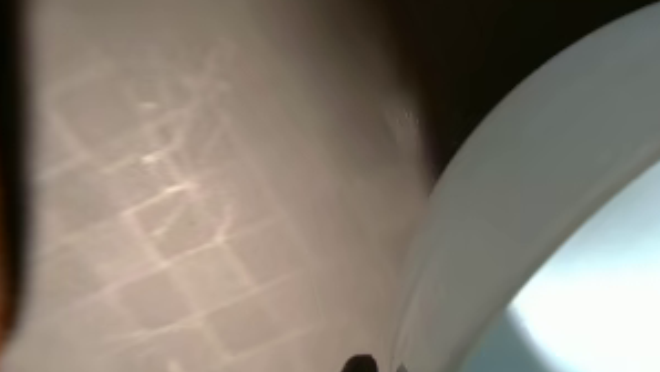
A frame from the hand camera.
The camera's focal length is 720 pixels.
Question: Under 2.4 inches from the camera, pixel column 138, row 202?
Answer: No.

Question: How long would a straight line from pixel column 335, row 273 to pixel column 647, row 260 be? Roughly is fine. Tell me briefly.
Answer: The distance is about 2 inches.

Question: What is the distance between the camera and pixel column 45, row 284? Roughly is fine. Tell me briefly.
Answer: Around 6 inches.

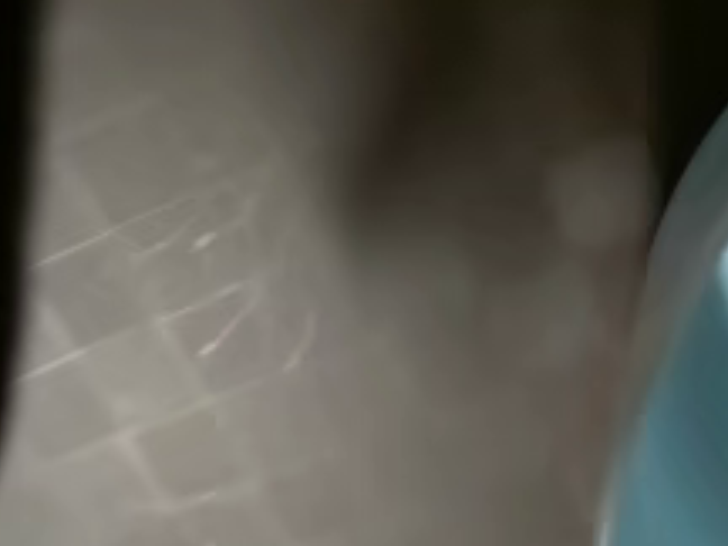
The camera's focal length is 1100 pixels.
Question: Under 3 inches from the camera, pixel column 197, row 527?
Answer: No.

Question: How long would a straight line from pixel column 197, row 527 to pixel column 554, row 75 be? Roughly is fine. Tell me briefly.
Answer: The distance is about 3 inches.

Question: What is the distance between the camera and pixel column 608, row 257? Roughly is fine. Tell me briefly.
Answer: Around 5 inches.

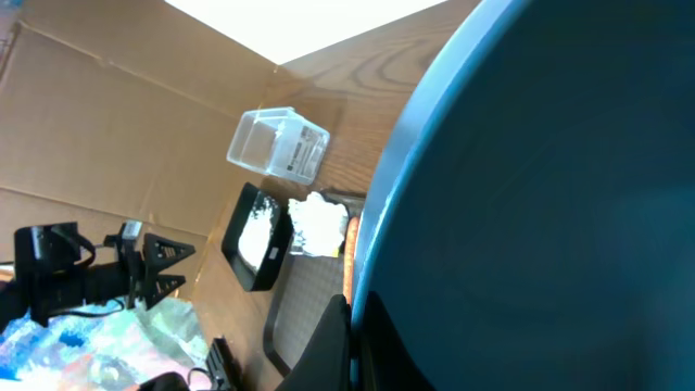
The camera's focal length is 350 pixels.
Question: Under 80 inches from the camera, pixel column 219, row 79?
Answer: Yes.

Question: How long would a straight line from pixel column 469, row 344 to pixel column 219, row 79 be? Roughly is fine. Tell me briefly.
Answer: The distance is about 43 inches.

Question: What is the distance between the camera and pixel column 167, row 188? Roughly is fine. Tell me briefly.
Answer: Around 41 inches.

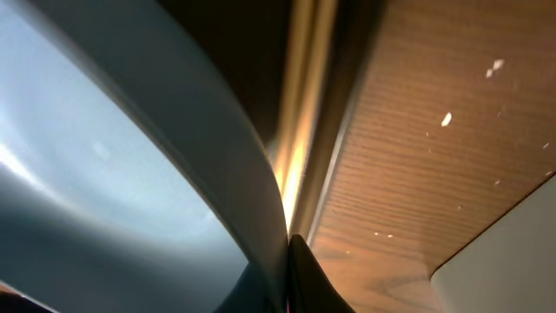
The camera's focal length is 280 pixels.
Question: Under 10 inches from the camera, pixel column 337, row 260?
Answer: Yes.

Question: How long would a straight line from pixel column 278, row 112 to pixel column 337, row 260 be? Roughly is fine. Tell me briefly.
Answer: The distance is about 5 inches.

Question: What is the distance between the camera and pixel column 303, row 81? Roughly is fine. Tell me briefly.
Answer: Around 5 inches.

